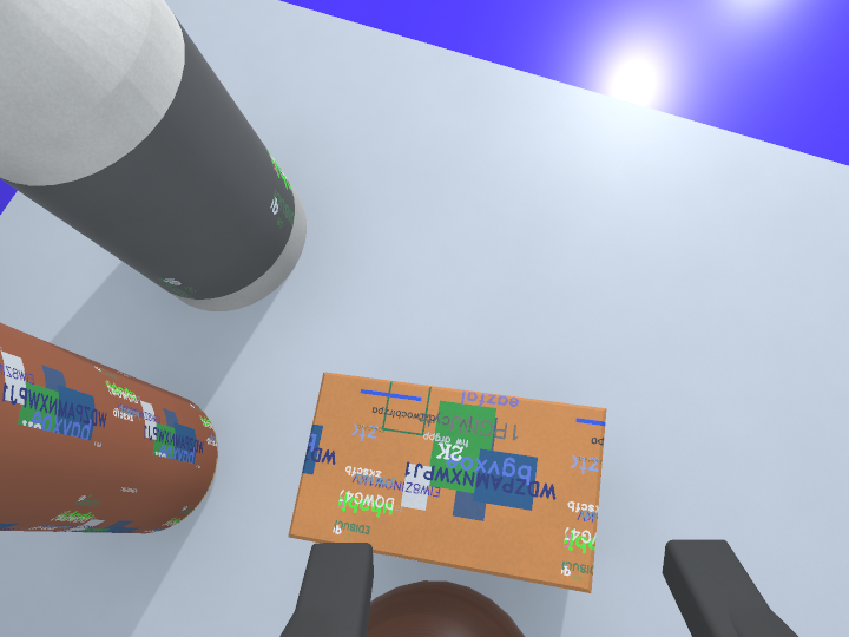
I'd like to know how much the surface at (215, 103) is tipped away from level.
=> 90°
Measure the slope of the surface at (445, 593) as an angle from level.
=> 70°
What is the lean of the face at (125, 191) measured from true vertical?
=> 0°
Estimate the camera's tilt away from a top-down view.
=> 21°
